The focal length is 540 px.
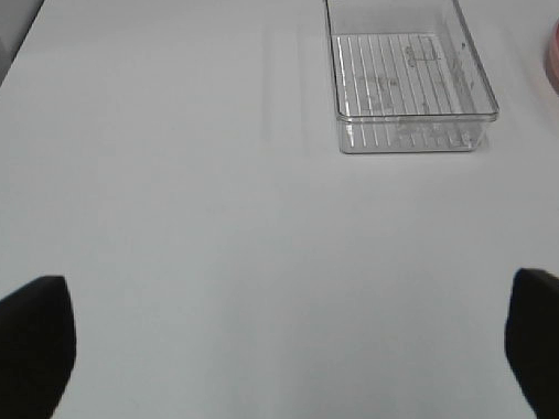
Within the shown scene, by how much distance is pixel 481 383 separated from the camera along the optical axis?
360 mm

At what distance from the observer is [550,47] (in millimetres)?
528

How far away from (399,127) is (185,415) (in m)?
0.27

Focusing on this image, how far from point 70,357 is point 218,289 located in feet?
0.92

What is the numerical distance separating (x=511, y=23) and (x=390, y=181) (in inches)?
10.84

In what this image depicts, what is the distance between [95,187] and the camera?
0.46m

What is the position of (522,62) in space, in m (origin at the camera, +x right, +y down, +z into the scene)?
(0.249, -0.151, 0.549)

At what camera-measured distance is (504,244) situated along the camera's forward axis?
421mm

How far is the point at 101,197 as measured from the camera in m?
0.45

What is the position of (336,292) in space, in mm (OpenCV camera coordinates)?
(42, 60, 399)

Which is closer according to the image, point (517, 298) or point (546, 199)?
point (517, 298)

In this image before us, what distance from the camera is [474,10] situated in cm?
60.3

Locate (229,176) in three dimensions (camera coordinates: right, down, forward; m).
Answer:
(-0.042, -0.028, 0.464)

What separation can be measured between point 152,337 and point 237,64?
29.4 cm

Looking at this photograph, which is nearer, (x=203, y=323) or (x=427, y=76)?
(x=203, y=323)

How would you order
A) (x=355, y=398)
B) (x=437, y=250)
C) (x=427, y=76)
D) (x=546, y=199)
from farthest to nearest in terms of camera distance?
1. (x=427, y=76)
2. (x=546, y=199)
3. (x=437, y=250)
4. (x=355, y=398)

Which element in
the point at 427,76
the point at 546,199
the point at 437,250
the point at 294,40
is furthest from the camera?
the point at 294,40

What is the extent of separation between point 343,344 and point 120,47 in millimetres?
388

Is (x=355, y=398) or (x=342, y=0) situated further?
(x=342, y=0)

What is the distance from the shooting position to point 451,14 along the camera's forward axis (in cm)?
52.8

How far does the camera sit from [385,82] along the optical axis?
53.4 centimetres

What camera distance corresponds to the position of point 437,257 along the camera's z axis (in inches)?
16.33

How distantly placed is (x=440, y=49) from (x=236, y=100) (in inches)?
8.87
